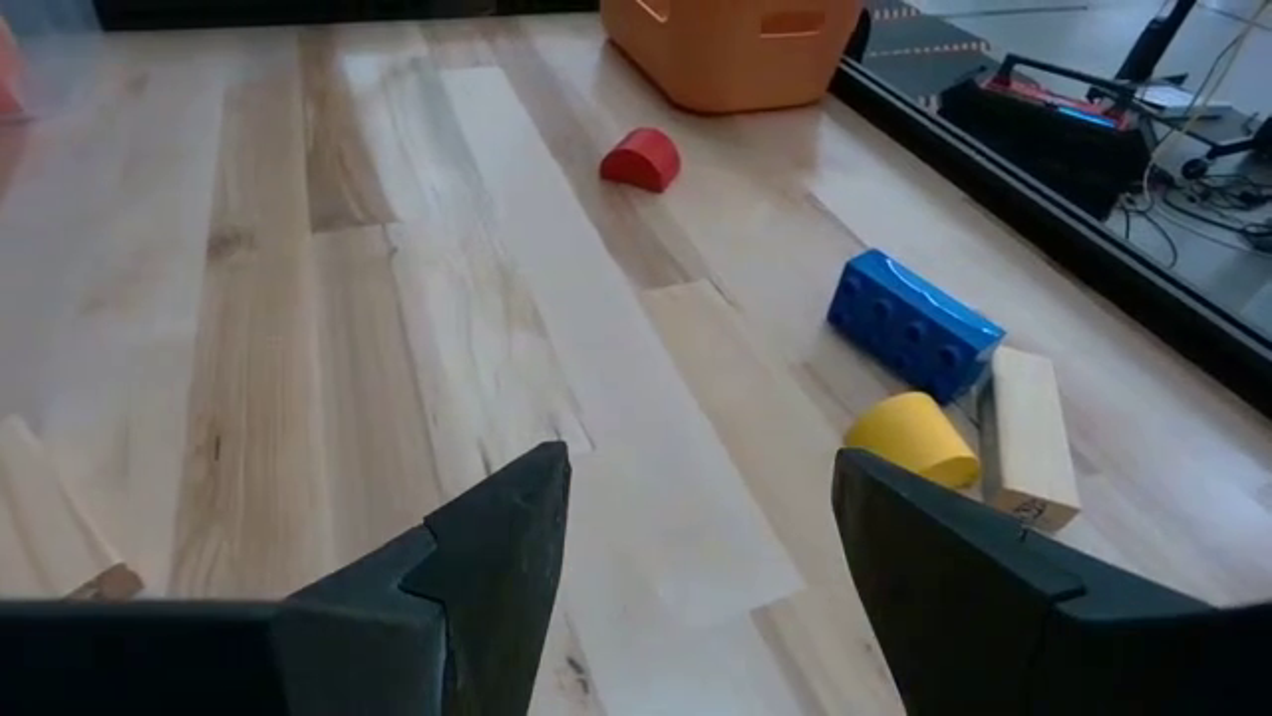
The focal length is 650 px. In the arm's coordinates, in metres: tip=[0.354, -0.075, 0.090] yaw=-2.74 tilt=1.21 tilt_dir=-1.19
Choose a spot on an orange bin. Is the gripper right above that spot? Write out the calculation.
Orange bin: pixel (740, 56)
Where the gripper would land: (661, 697)
Gap right in the picture ≈ 0.048 m
Gap up in the picture ≈ 0.351 m
Picture right, in the arm's axes = (cos(yaw), sin(yaw)) = (cos(-2.74), sin(-2.74)) = (-0.920, -0.391)
Picture up, in the arm's axes = (-sin(yaw), cos(yaw)) = (0.391, -0.920)
Move = gap right × picture right + gap up × picture up = 0.048 × (-0.920, -0.391) + 0.351 × (0.391, -0.920) = (0.093, -0.342) m
New position = tip + move = (0.354, -0.075) + (0.093, -0.342) = (0.447, -0.417) m
Distance to move = √(0.093² + (-0.342)²) = 0.354 m
Lined up (within 0.02 m)? 0.354 ≥ 0.02, so no
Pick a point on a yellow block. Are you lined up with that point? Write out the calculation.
Yellow block: pixel (903, 430)
Where the gripper would land: (661, 697)
Gap right in the picture ≈ 0.083 m
Gap up in the picture ≈ 0.082 m
Picture right, in the arm's axes = (cos(yaw), sin(yaw)) = (cos(-2.74), sin(-2.74)) = (-0.920, -0.391)
Picture up, in the arm's axes = (-sin(yaw), cos(yaw)) = (0.391, -0.920)
Move = gap right × picture right + gap up × picture up = 0.083 × (-0.920, -0.391) + 0.082 × (0.391, -0.920) = (-0.044, -0.108) m
New position = tip + move = (0.354, -0.075) + (-0.044, -0.108) = (0.310, -0.183) m
Distance to move = √((-0.044)² + (-0.108)²) = 0.117 m
Lined up (within 0.02 m)? 0.117 ≥ 0.02, so no
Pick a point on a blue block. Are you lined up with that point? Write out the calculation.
Blue block: pixel (895, 315)
Where the gripper would land: (661, 697)
Gap right in the picture ≈ 0.093 m
Gap up in the picture ≈ 0.137 m
Picture right, in the arm's axes = (cos(yaw), sin(yaw)) = (cos(-2.74), sin(-2.74)) = (-0.920, -0.391)
Picture up, in the arm's axes = (-sin(yaw), cos(yaw)) = (0.391, -0.920)
Move = gap right × picture right + gap up × picture up = 0.093 × (-0.920, -0.391) + 0.137 × (0.391, -0.920) = (-0.032, -0.162) m
New position = tip + move = (0.354, -0.075) + (-0.032, -0.162) = (0.322, -0.237) m
Distance to move = √((-0.032)² + (-0.162)²) = 0.165 m
Lined up (within 0.02 m)? 0.165 ≥ 0.02, so no
